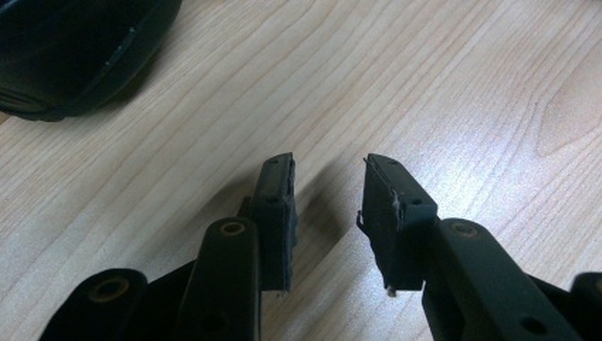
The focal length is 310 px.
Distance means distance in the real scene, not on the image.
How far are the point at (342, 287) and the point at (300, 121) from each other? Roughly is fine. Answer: The direct distance between the point at (342, 287) and the point at (300, 121) works out to 7 cm.
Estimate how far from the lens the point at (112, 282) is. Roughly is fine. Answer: From the viewpoint of this photo, the point at (112, 282) is 6 cm away.
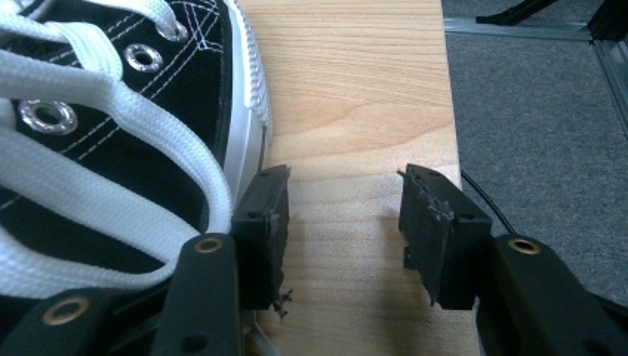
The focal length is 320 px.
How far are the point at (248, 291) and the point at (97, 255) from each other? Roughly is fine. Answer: The direct distance between the point at (248, 291) and the point at (97, 255) works out to 4 cm.
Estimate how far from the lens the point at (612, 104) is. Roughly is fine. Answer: From the viewpoint of this photo, the point at (612, 104) is 91 cm away.
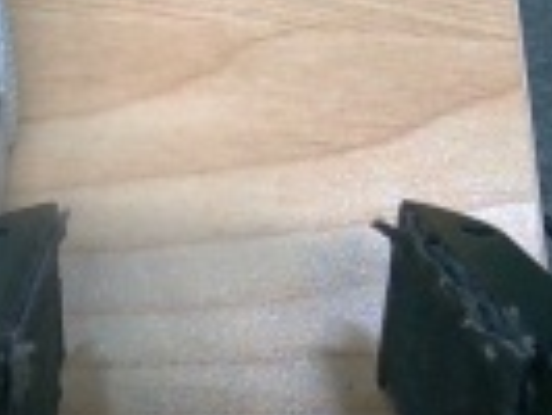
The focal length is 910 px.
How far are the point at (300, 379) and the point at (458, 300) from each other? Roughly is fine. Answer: The direct distance between the point at (300, 379) and the point at (458, 300) works out to 4 cm.
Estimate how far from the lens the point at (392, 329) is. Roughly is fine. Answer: From the viewpoint of this photo, the point at (392, 329) is 10 cm away.
